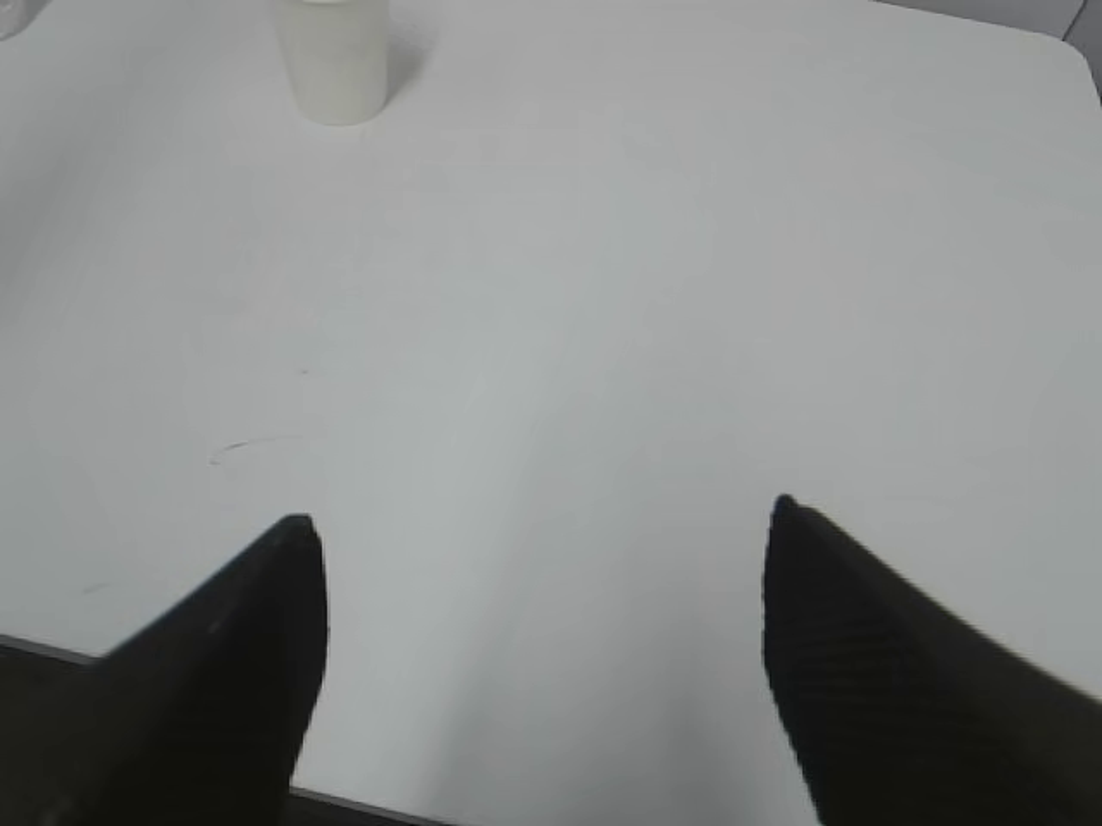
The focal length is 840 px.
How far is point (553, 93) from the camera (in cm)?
54.9
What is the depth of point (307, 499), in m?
0.36
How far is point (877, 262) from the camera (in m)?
0.48
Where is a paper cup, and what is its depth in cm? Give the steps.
Pixel: (340, 61)
Endpoints: (284, 62), (388, 62)
Span in the image = 388 - 284 = 104 px
Physical span: about 5.6 cm
Depth = focal length * physical span / span in the image = 840 * 5.6 / 104 = 45.2 cm
